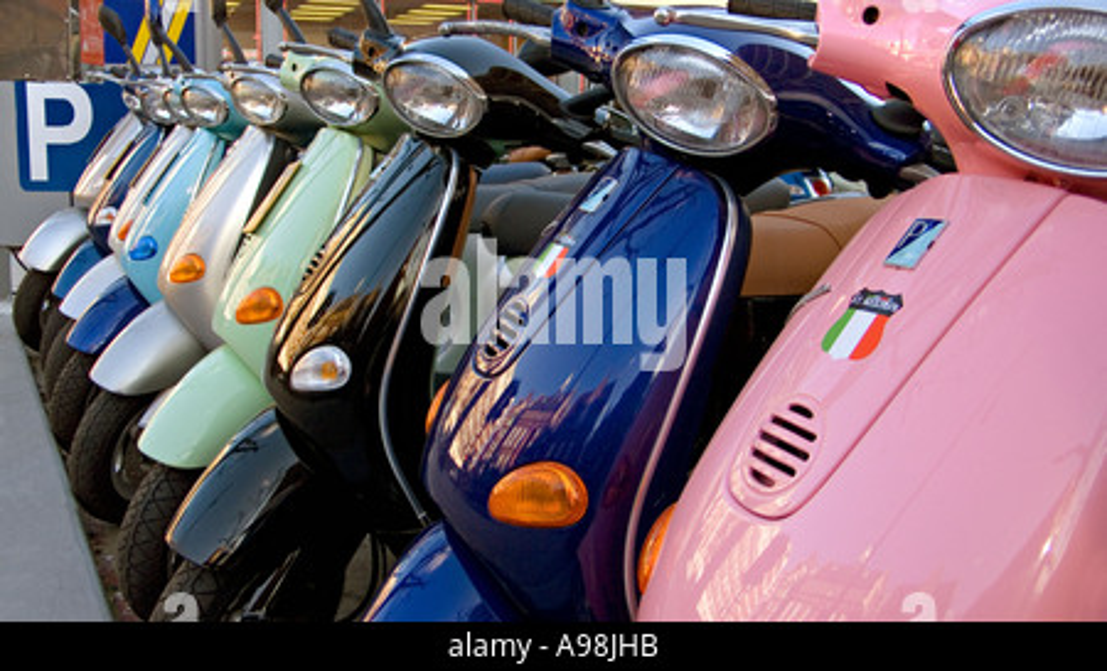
How far away from the viewer does the scooter body panel at 591,382 sit? (in meters) -> 1.91 m
Estimate the physical length of the scooter front badge at 862,325 from the picture. (in meters) -> 0.07 m
how long is the thing, the scooter headlight at 694,94
(in meters) -> 0.17 m
Compare the depth of the chrome headlight rim at 714,57 and the scooter front badge at 862,325; which is closer to the camera? -> the scooter front badge
So how far away from us is the scooter headlight at 694,94 in this picture? (in meters) -> 1.93 m
How far does the chrome headlight rim at 714,57 extend at its longest? (in meters) -> 0.17 m
